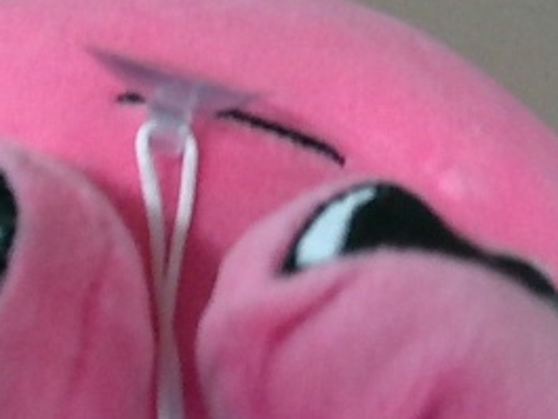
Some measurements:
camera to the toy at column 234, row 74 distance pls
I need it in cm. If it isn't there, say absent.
12.0 cm.

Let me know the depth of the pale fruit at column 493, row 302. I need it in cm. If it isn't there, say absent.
absent

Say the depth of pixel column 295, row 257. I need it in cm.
8.0 cm.

